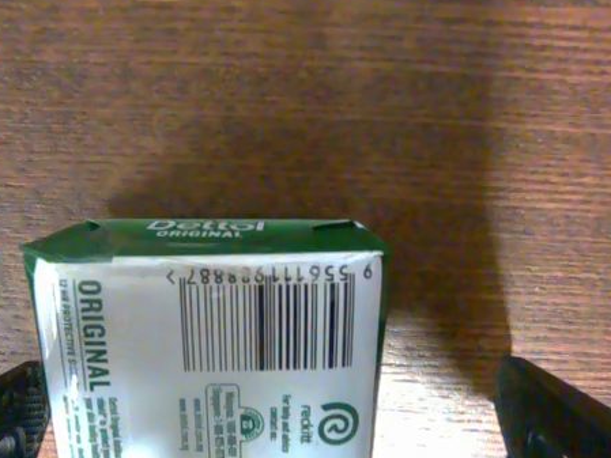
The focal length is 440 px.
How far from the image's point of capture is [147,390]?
66 millimetres

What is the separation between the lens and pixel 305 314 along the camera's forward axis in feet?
0.219

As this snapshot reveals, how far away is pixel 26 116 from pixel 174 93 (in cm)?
3.0

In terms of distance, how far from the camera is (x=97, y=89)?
81 mm

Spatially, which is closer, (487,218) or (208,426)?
(208,426)

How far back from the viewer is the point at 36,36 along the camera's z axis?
7.8 cm

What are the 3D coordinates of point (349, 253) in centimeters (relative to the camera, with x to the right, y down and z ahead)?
(0.6, 0.4, 6.7)

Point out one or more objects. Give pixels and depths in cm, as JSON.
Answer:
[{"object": "green soap packet", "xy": [217, 335], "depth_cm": 6.5}]

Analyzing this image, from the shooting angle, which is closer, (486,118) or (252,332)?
(252,332)

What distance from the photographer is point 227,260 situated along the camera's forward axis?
6.4 centimetres

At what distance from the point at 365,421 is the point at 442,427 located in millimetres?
44

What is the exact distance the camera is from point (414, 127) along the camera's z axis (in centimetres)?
9.0

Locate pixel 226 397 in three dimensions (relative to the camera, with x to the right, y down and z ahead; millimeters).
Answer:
(-12, 26, 68)

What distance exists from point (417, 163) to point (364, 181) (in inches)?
0.44

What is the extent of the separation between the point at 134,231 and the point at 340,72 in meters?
0.049

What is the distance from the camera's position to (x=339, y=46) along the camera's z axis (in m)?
0.085

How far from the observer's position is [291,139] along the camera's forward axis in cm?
8.8
